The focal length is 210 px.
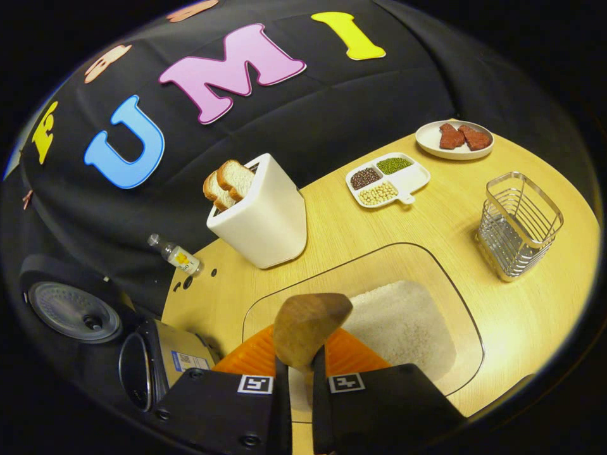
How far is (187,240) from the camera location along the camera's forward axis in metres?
0.638

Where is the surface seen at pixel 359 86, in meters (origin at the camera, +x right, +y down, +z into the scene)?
(0.175, -0.498, 0.465)

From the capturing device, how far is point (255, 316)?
0.326m

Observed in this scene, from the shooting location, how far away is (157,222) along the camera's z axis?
1.851ft

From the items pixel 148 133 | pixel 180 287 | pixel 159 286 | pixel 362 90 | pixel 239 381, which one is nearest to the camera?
pixel 239 381

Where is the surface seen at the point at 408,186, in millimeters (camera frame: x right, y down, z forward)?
(195, -87, 334)

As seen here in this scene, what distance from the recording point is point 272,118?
1.580ft

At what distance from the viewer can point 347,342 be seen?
10.1 centimetres

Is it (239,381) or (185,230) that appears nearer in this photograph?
(239,381)

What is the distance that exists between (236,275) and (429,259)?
39.7 cm

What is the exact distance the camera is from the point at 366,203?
0.364 meters

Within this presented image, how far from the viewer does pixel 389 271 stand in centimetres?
25.9

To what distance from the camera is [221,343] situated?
311 millimetres

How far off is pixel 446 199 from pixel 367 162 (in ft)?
0.842

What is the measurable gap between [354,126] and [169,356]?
0.744 meters

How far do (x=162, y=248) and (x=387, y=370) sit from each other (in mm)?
572

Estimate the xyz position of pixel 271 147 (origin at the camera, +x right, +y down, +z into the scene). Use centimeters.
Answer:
(-9.1, -26.1, 53.4)

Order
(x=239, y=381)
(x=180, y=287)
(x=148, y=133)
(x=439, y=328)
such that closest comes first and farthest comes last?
(x=239, y=381) < (x=439, y=328) < (x=148, y=133) < (x=180, y=287)

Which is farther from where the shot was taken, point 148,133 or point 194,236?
point 194,236

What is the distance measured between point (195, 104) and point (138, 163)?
0.264 meters

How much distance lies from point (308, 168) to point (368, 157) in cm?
18.8

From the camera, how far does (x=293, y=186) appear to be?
1.480 feet

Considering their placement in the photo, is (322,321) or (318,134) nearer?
(322,321)
